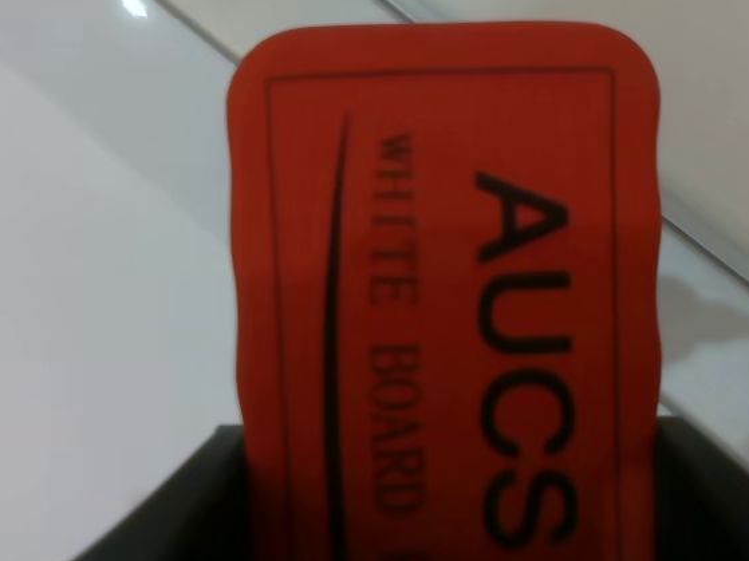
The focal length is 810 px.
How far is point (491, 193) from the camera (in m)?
0.098
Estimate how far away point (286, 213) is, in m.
0.097
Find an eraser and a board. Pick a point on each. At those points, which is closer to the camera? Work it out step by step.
Eraser: at (445, 308), depth: about 9.8 cm
Board: at (79, 269), depth: about 26.5 cm
Compare the depths: 9.8 < 26.5
Closer to the camera: eraser
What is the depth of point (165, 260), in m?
0.266
